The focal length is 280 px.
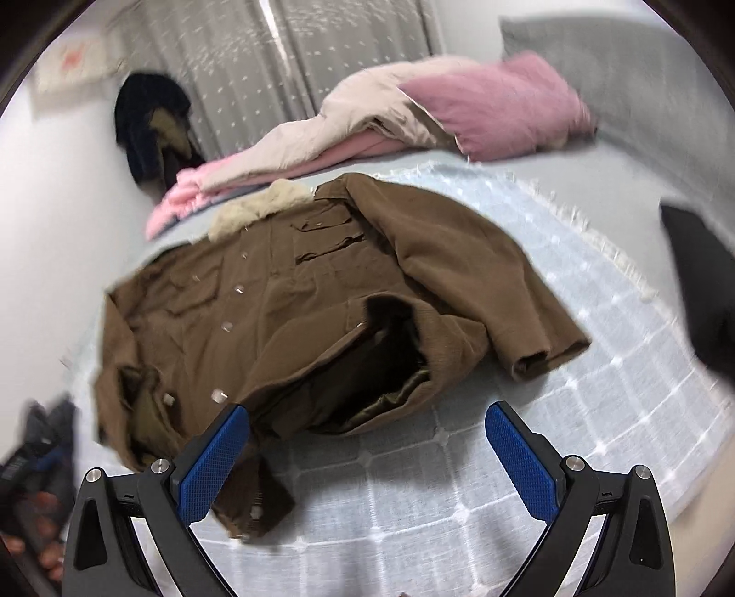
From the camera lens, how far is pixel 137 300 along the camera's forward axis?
0.462 meters

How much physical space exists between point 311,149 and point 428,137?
0.366m

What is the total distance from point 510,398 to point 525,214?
13.92 inches

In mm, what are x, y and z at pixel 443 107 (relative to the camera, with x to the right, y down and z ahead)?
(212, -600, 618)

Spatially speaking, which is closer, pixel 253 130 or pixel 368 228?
pixel 368 228

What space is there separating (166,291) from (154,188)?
1917 millimetres

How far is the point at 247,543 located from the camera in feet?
0.600

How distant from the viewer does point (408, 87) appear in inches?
25.42

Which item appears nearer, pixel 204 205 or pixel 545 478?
pixel 545 478

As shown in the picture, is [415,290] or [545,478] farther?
[415,290]

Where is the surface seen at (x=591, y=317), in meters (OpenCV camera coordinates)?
(0.257, -0.002, 0.254)

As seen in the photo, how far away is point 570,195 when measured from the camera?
17.64 inches

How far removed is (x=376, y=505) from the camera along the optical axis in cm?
19.6

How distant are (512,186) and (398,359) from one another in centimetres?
52.2

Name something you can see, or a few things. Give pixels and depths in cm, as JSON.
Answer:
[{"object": "sleeve cuff", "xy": [546, 356], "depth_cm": 21.7}]

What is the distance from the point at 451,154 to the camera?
722 mm

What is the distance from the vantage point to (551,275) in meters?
0.311

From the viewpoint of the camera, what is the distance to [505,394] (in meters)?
0.232
